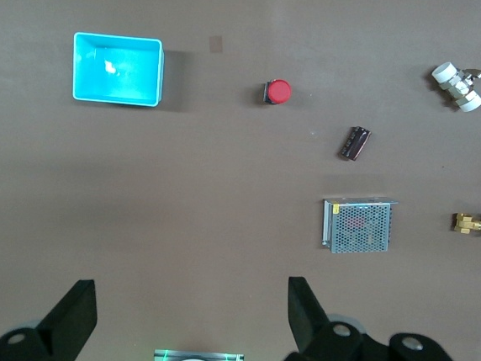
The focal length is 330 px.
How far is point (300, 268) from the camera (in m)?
0.671
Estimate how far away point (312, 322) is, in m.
0.114
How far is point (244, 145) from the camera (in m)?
0.627
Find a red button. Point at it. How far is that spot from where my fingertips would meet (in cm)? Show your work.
Where the fingertips would meet: at (194, 286), depth ≈ 16.4 cm
Red button: at (280, 91), depth ≈ 53.4 cm
Forward = object depth - fingertip depth = 53.4 - 16.4 = 37.0 cm
Right of the fingertips ≈ 11.8 cm
Down from the fingertips ≈ -17.9 cm
Straight-line distance = √(forward² + right² + down²) = √(37.0² + 11.8² + (-17.9)²) = 42.8 cm
